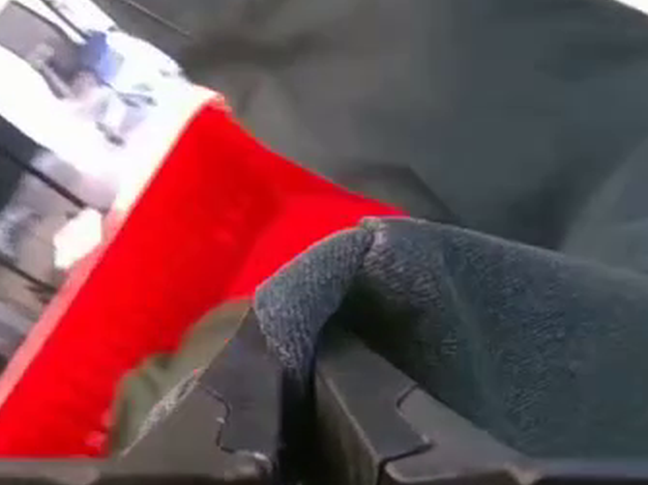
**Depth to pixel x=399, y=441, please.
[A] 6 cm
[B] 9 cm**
A

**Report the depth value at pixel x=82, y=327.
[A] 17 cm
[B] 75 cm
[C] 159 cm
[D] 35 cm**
B

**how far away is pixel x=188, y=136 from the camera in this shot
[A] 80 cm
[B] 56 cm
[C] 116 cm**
A

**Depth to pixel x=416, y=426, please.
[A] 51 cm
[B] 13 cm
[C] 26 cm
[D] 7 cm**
D

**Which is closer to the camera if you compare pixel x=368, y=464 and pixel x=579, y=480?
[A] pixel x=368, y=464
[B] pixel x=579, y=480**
B

